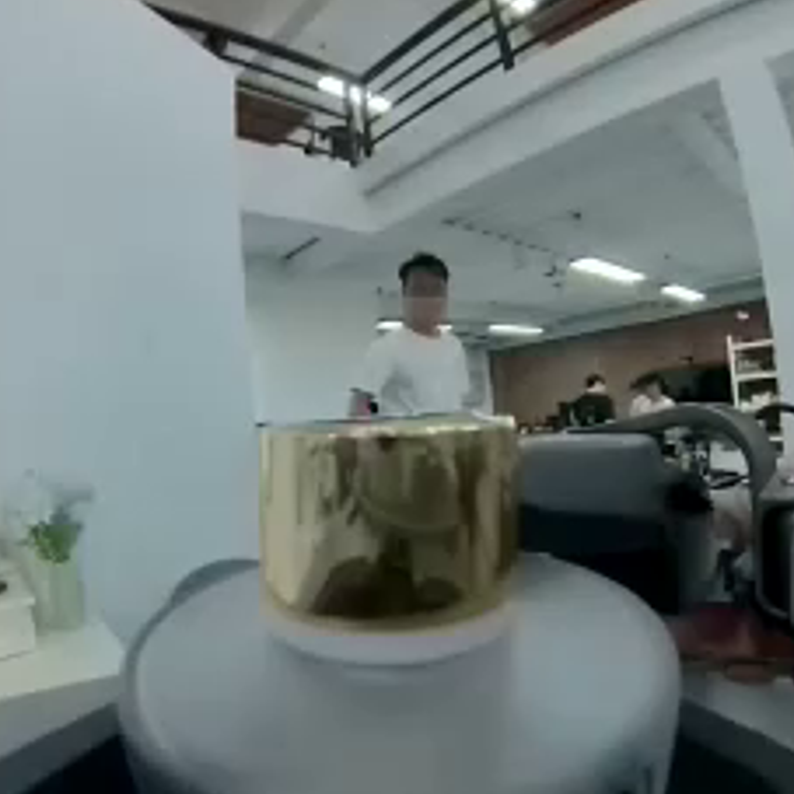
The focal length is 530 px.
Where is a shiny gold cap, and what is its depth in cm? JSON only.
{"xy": [386, 522], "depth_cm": 7.8}
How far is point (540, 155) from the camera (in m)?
2.693
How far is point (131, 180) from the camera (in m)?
1.049
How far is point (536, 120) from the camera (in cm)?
259.8
